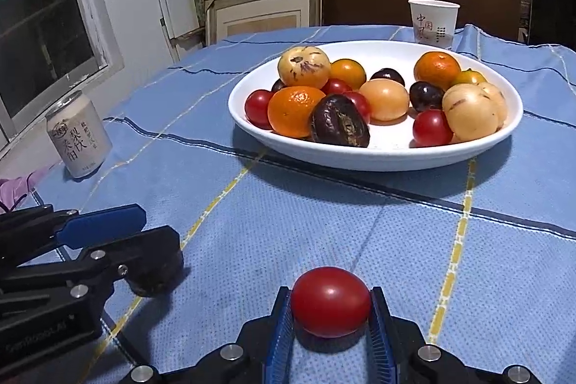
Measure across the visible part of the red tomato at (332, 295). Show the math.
True size ≈ 2.7 cm
Opposite edges: (319, 336), (341, 269)
Size in pixels = sqrt((341 - 319)^2 + (336 - 269)^2) = 71 px
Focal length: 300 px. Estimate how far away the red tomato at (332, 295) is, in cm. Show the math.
Distance from the camera = focal length * true size / size in pixels = 300 * 2.7 / 71 = 11.4 cm
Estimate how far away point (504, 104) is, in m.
0.186
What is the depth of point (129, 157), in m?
0.265
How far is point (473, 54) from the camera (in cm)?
36.7
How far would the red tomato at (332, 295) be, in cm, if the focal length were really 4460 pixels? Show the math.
Distance from the camera = focal length * true size / size in pixels = 4460 * 2.7 / 71 = 169.6 cm
